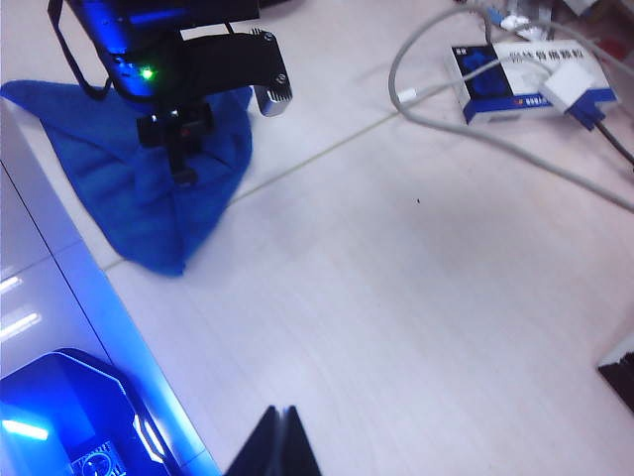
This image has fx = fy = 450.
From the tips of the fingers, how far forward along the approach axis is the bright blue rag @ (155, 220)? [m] Estimated 0.286 m.
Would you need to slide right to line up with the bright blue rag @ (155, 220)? Nope.
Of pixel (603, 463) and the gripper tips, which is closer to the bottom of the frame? Pixel (603, 463) is nearer the bottom of the frame than the gripper tips.
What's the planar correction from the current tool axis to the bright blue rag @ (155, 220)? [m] Move 0.147 m left and 0.117 m down.
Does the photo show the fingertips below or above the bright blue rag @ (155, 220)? In the photo, the fingertips are below the bright blue rag @ (155, 220).
